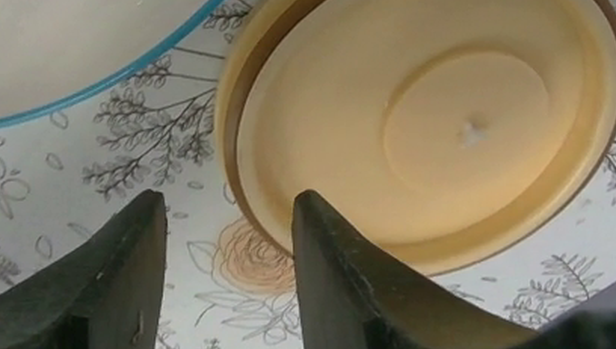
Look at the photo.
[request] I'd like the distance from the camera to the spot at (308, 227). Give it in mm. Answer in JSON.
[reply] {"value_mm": 118}
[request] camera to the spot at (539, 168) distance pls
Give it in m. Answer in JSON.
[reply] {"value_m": 0.205}
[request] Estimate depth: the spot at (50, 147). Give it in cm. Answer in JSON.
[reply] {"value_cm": 18.0}
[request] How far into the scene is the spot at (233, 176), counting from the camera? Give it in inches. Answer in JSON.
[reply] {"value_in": 7.1}
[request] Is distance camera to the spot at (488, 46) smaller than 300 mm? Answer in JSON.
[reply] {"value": true}
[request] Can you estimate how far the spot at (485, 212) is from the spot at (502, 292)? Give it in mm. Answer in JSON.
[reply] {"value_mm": 55}
